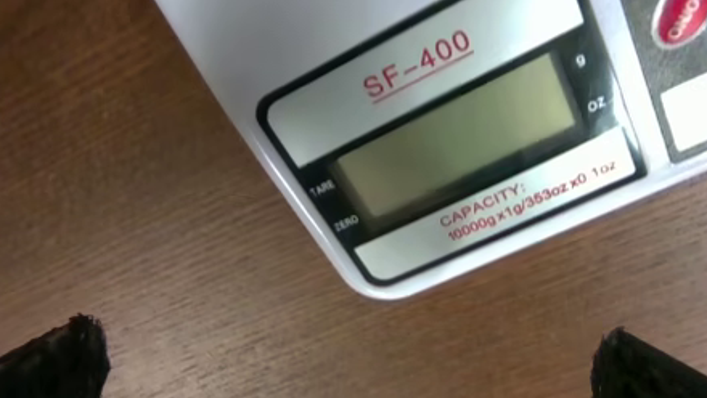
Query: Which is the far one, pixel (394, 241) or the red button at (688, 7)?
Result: Pixel (394, 241).
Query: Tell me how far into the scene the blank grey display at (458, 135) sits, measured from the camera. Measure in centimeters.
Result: 11 cm.
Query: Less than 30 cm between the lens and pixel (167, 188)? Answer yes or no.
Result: Yes.
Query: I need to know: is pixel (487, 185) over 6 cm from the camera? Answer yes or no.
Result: Yes.
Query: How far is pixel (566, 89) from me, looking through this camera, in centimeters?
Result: 11 cm.
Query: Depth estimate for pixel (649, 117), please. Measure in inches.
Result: 4 in.
